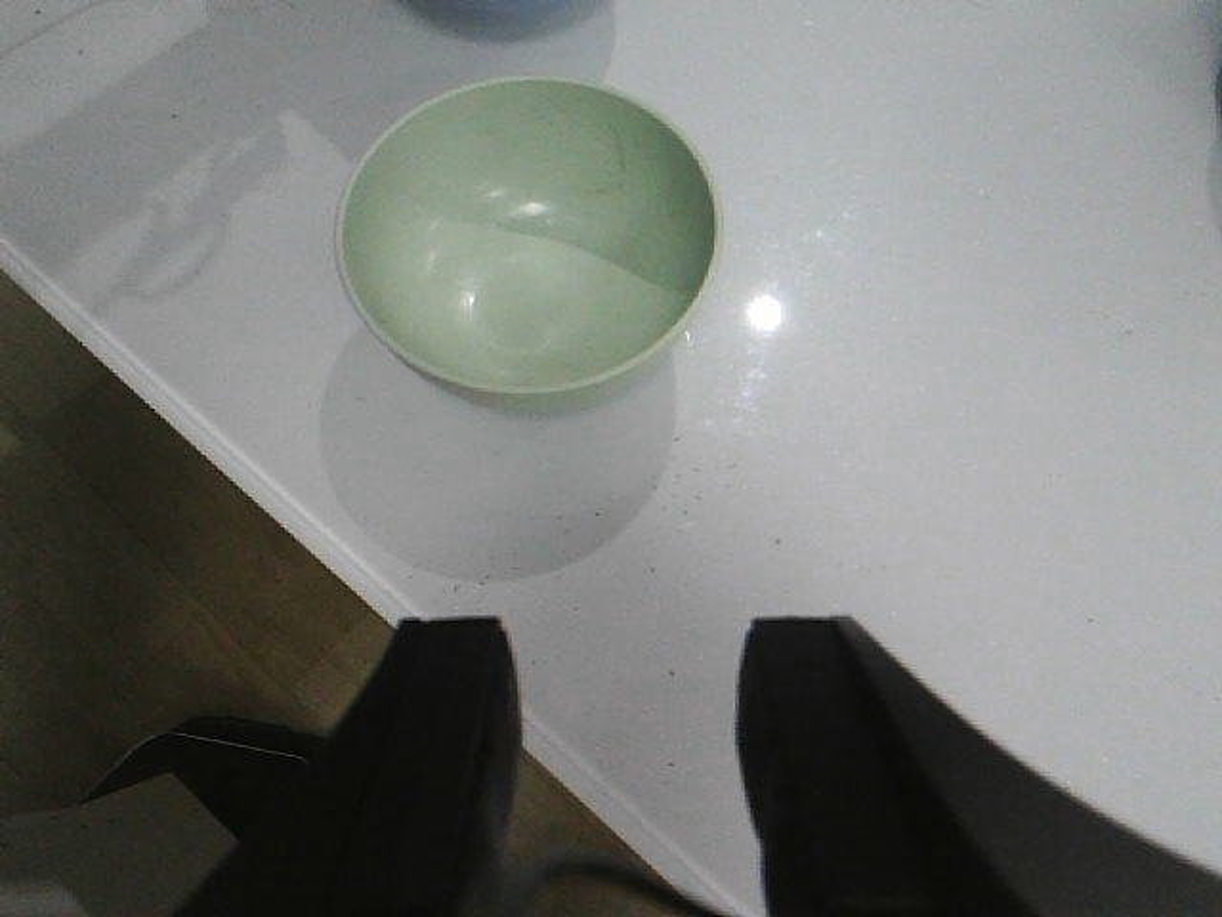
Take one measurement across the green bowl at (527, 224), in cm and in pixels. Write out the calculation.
Actual size ≈ 12.8 cm
Edge pixels: (338, 236), (715, 236)
Size in the image = 715 - 338 = 377 px
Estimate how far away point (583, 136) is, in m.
0.36
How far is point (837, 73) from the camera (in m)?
0.44
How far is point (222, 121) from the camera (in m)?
0.42
